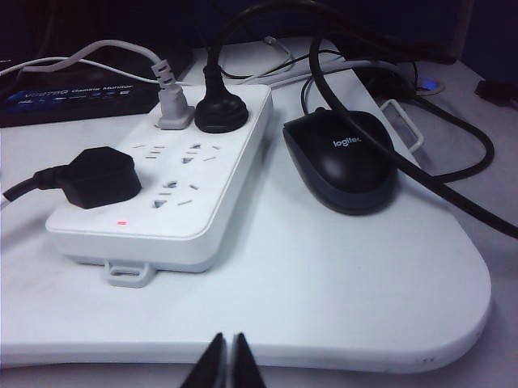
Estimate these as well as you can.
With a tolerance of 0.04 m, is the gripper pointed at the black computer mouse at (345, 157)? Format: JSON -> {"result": false}
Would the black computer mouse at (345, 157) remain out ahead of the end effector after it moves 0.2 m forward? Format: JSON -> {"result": false}
